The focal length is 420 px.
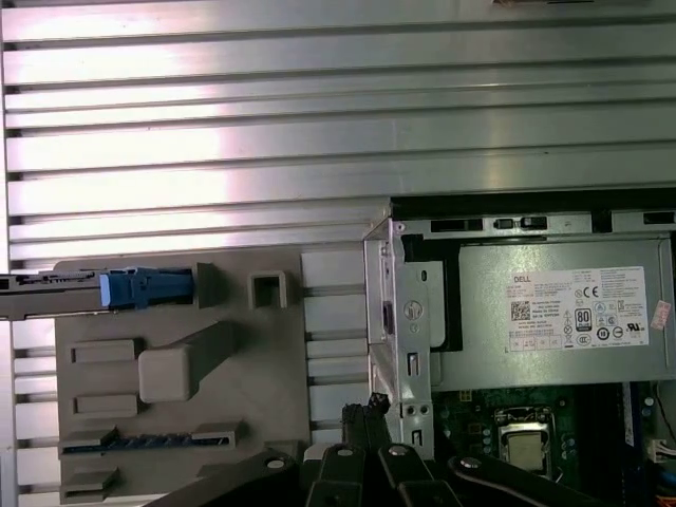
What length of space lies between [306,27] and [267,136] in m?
0.11

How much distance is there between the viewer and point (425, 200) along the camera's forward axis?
0.682 feet

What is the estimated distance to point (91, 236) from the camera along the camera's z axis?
371 mm

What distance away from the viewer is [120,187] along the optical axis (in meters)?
0.37

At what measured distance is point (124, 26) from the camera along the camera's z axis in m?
0.38

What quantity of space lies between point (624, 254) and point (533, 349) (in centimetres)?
7.1

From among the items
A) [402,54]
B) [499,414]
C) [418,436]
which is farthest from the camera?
[402,54]

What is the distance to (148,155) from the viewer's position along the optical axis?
1.227 feet

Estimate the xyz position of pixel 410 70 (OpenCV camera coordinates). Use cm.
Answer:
(6.7, -17.3, 38.2)

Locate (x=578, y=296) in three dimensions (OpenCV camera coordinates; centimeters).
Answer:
(12.8, 2.0, 22.1)

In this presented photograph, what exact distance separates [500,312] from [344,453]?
13.8 cm

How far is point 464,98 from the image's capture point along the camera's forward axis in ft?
1.26

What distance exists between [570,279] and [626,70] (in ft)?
0.95

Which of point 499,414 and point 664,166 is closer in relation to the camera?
point 499,414

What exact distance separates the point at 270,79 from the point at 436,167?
6.72 inches

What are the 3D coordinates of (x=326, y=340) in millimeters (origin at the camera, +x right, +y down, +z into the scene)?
(-10, 73, 373)

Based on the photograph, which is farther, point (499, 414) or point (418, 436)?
point (499, 414)

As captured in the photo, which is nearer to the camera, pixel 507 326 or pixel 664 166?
pixel 507 326

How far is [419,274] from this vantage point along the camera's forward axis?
20.7 cm

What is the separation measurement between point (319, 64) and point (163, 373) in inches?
11.59

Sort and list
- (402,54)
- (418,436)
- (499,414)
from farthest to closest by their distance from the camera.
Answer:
(402,54) > (499,414) > (418,436)

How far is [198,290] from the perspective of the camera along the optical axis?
330mm

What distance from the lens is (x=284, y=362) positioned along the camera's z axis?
0.37m
